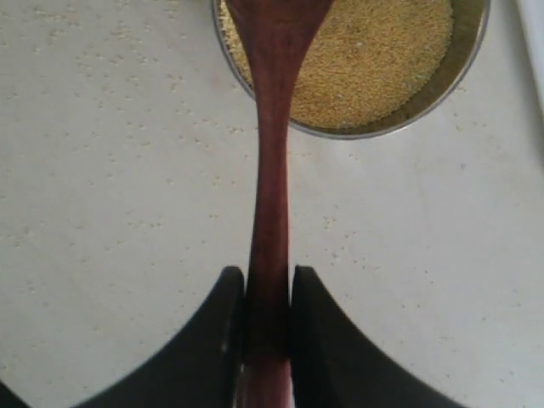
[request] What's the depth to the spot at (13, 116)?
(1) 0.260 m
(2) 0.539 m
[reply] 1
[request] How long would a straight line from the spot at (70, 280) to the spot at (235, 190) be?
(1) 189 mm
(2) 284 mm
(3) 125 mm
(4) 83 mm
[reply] 3
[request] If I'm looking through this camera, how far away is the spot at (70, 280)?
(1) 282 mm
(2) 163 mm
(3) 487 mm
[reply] 1
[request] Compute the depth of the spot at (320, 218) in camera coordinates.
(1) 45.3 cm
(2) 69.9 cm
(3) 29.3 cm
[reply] 3
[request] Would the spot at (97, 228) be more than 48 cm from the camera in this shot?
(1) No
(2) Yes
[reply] 1
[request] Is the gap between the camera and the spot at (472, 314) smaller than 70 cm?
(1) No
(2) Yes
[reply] 2
